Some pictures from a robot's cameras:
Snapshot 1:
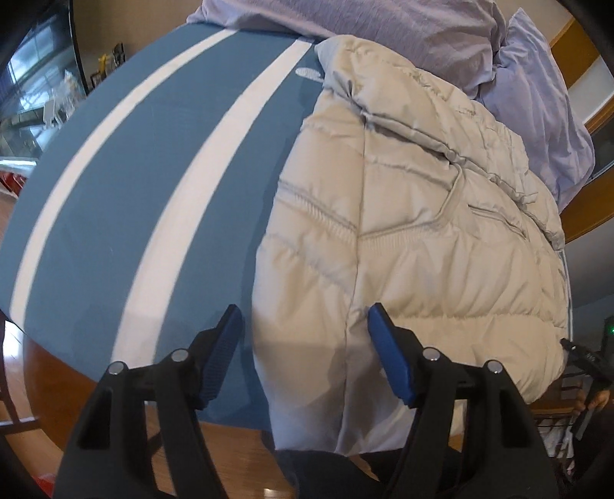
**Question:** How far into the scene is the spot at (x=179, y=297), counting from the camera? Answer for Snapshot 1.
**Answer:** approx. 12.8 centimeters

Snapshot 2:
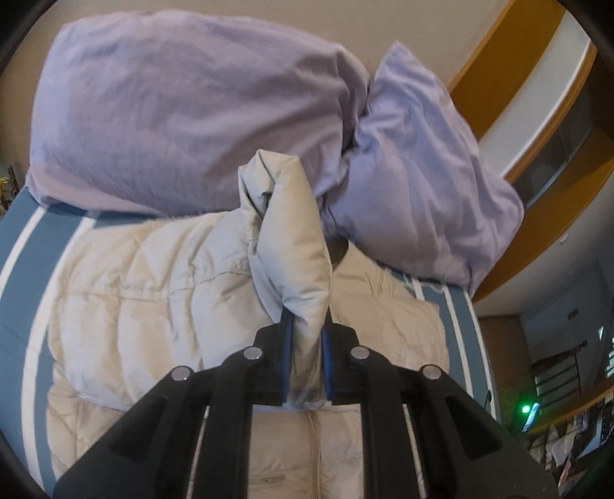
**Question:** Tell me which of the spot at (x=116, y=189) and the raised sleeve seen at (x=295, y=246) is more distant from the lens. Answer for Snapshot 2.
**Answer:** the spot at (x=116, y=189)

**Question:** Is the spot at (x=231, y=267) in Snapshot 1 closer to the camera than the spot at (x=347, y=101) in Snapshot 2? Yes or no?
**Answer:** yes

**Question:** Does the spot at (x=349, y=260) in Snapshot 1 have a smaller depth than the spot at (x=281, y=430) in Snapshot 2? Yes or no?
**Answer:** yes

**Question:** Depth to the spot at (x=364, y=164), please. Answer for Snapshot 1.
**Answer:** approx. 16.4 centimeters

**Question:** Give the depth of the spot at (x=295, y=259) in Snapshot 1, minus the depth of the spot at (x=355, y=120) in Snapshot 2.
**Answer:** -22.2 centimeters

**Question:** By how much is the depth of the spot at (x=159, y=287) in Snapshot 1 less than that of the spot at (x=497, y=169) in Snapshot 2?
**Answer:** 36.1 centimeters

